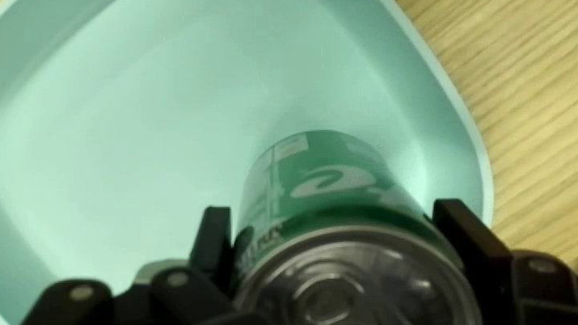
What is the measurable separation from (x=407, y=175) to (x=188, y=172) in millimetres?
86

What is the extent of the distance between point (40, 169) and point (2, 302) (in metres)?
0.06

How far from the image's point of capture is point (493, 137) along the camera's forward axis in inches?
9.29

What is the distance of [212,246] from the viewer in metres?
0.14

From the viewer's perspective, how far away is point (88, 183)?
0.764ft

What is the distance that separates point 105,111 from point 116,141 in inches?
0.50

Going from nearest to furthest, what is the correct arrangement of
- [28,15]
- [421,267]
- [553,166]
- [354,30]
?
[421,267] < [28,15] < [354,30] < [553,166]

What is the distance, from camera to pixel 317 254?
13.1 centimetres

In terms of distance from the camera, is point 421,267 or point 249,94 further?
point 249,94

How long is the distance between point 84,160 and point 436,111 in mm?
135

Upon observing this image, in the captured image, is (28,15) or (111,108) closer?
(28,15)

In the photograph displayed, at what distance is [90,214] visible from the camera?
0.777 ft

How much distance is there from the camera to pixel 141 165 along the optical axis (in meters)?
0.23

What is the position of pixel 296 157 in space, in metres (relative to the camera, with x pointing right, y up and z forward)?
(0.002, 0.002, 0.179)

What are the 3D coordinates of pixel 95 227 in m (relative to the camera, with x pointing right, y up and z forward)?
(-0.081, -0.027, 0.238)

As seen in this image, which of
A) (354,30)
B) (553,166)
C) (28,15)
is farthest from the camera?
(553,166)

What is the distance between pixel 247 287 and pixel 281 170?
5.0 centimetres

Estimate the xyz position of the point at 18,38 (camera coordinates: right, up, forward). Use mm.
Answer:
(-96, 44, 201)

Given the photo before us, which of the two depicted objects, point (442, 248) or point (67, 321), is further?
point (442, 248)

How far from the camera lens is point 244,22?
0.22m

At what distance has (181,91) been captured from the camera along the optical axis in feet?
0.73

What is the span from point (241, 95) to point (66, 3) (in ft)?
0.23

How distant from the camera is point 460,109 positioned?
0.661ft
